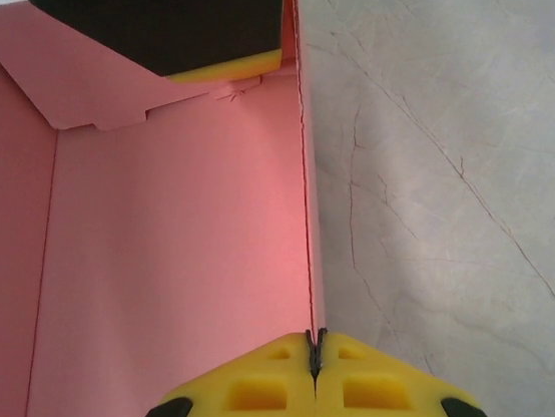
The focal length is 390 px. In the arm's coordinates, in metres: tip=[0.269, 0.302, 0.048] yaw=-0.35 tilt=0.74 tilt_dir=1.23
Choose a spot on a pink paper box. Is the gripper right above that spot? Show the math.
Pink paper box: at (157, 242)
Where the gripper would land: (316, 347)
Offset right in the picture ≈ -0.053 m
Offset up in the picture ≈ 0.034 m
Picture right, in the arm's axes = (cos(yaw), sin(yaw)) = (cos(-0.35), sin(-0.35)) = (0.939, -0.343)
Picture up, in the arm's axes = (-sin(yaw), cos(yaw)) = (0.343, 0.939)
Move = offset right * picture right + offset up * picture up = -0.053 * (0.939, -0.343) + 0.034 * (0.343, 0.939) = (-0.038, 0.050) m
Target = tip + move = (0.269, 0.302) + (-0.038, 0.050) = (0.231, 0.352) m
Distance to move = sqrt((-0.038)^2 + 0.050^2) = 0.063 m
Lined up (within 0.02 m)? 0.063 >= 0.02, so no
